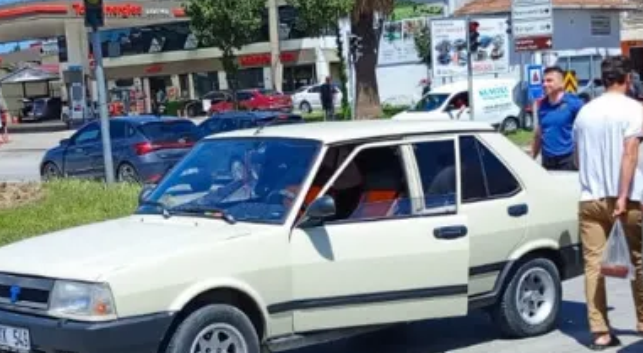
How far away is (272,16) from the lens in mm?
54483

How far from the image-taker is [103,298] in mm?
6424

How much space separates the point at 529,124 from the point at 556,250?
27273 millimetres

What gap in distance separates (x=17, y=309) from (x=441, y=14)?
170ft

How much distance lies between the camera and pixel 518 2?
89.5ft

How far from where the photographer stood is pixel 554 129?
9419mm

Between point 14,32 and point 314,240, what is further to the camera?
point 14,32

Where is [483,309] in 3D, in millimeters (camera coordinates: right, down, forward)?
(1117, 921, 8256)

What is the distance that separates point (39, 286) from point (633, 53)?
59.5 meters

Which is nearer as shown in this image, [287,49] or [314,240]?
[314,240]

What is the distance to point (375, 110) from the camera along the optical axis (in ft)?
110

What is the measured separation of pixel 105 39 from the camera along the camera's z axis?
75918 mm

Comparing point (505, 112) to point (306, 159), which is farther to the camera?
point (505, 112)

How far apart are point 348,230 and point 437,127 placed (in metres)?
1.14

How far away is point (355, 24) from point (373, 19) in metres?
0.63

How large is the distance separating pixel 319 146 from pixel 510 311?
1.89 meters

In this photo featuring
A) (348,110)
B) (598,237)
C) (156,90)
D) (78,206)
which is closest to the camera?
(598,237)

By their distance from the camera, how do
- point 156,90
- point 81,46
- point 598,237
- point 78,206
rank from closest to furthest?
point 598,237, point 78,206, point 81,46, point 156,90

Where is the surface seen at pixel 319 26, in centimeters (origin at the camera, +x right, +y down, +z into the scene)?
(-5, -599, 4811)

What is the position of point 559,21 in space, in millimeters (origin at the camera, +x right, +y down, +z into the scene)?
(10907, -7133, 54475)

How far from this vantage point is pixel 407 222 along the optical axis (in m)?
7.49

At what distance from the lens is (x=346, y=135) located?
7586 millimetres

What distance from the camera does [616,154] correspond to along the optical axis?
24.5 ft
